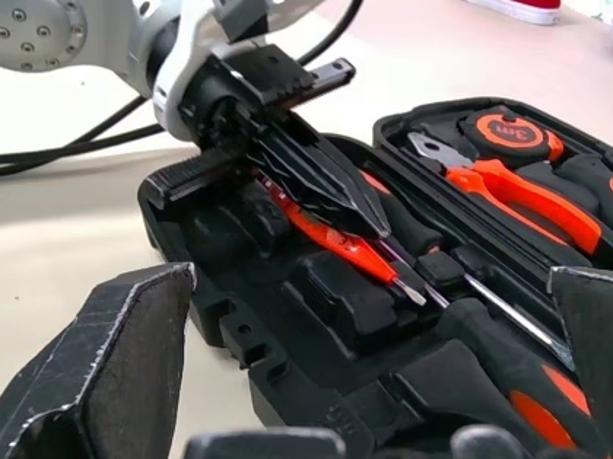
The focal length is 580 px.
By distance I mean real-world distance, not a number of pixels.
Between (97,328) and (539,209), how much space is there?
0.919ft

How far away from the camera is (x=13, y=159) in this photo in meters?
0.326

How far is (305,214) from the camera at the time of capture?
278mm

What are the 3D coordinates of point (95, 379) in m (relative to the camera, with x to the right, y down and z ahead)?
(-0.022, 0.016, 0.061)

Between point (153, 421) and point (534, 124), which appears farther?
point (534, 124)

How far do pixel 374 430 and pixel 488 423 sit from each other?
1.55 inches

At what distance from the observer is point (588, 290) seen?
8.6cm

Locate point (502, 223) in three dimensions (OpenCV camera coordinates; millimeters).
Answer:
(97, -3, 279)

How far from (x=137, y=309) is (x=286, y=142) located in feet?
0.662

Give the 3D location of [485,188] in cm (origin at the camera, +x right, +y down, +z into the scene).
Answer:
(10.1, -2.3, 32.1)

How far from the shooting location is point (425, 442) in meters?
0.193

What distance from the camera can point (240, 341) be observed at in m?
0.213

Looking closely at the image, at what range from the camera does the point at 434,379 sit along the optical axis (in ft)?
0.676

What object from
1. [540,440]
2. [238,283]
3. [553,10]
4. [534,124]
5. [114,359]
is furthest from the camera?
[553,10]

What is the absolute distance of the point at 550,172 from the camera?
336mm

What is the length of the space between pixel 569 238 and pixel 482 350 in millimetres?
107

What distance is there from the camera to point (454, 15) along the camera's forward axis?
698 mm

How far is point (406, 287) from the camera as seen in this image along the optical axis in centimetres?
24.6

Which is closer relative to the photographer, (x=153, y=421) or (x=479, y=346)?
(x=153, y=421)

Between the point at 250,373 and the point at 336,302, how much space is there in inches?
2.14

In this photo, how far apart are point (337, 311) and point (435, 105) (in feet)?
0.665

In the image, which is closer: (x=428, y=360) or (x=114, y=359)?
(x=114, y=359)

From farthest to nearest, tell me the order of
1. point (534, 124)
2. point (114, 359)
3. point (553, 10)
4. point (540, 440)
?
point (553, 10)
point (534, 124)
point (540, 440)
point (114, 359)
